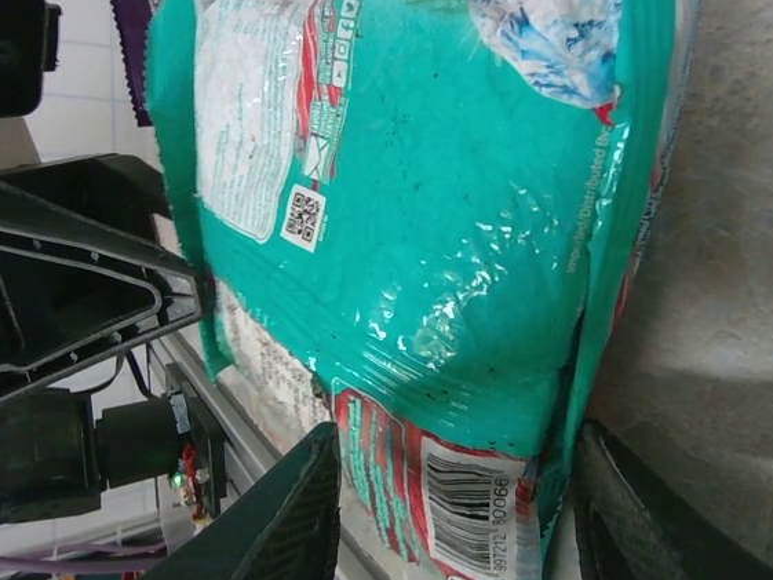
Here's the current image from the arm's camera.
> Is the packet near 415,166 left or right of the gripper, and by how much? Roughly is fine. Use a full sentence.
The TCP must translate sideways to align with the packet near 415,166, by 7 mm left.
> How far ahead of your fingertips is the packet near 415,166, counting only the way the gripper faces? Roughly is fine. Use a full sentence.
The approach depth from the fingertips to the packet near 415,166 is about 13 mm.
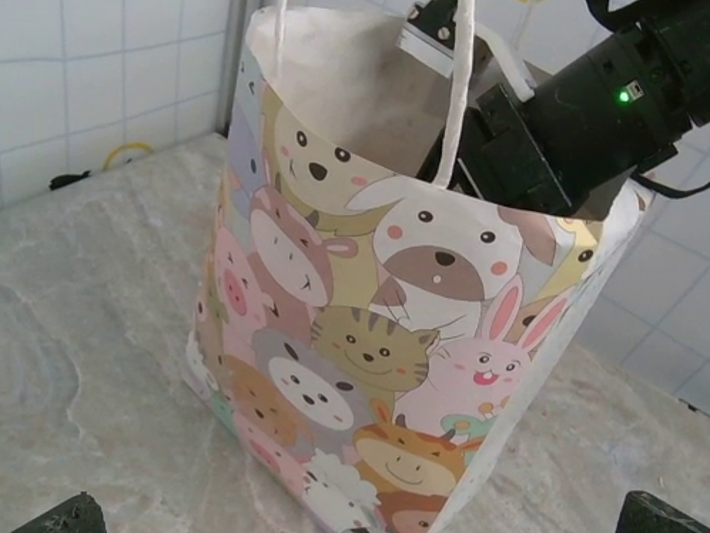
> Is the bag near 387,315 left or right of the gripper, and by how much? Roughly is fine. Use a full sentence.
The TCP must translate sideways to align with the bag, by 12 mm right.
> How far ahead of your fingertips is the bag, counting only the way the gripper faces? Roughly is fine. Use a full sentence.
The approach depth from the fingertips to the bag is about 126 mm.
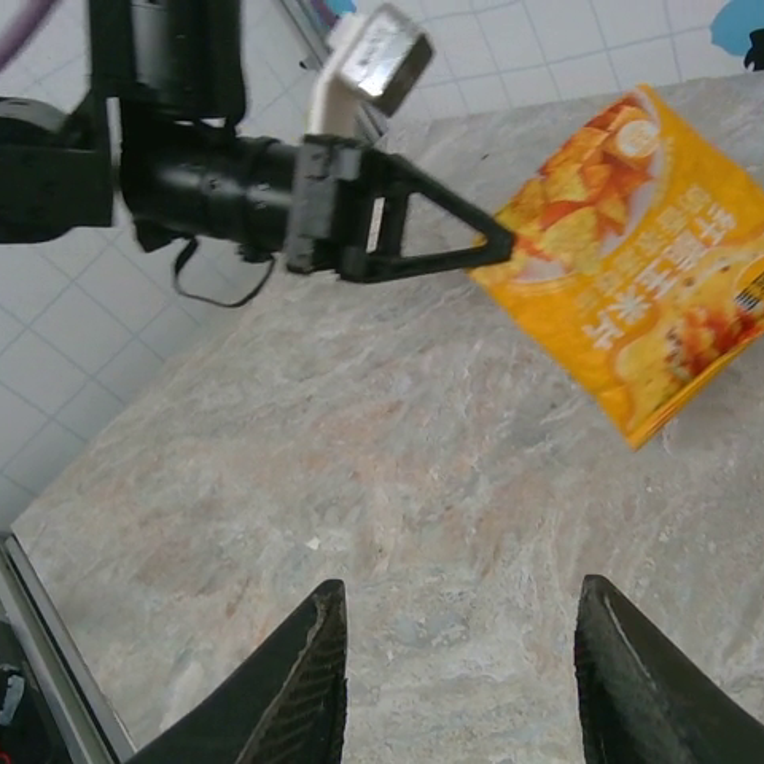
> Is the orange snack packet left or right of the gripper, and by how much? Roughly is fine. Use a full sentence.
The TCP must translate sideways to align with the orange snack packet, by 95 mm right.
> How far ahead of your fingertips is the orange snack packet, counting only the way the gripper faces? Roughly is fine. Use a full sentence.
The approach depth from the fingertips to the orange snack packet is about 229 mm.
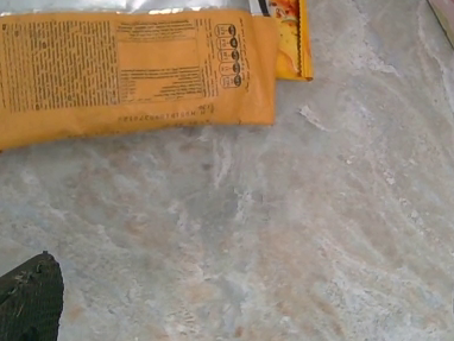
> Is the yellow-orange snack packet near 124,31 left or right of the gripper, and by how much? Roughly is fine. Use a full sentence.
The TCP must translate sideways to align with the yellow-orange snack packet near 124,31, by 75 mm left.
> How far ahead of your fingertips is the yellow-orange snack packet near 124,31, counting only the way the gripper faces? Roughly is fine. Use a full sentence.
The approach depth from the fingertips to the yellow-orange snack packet near 124,31 is about 186 mm.
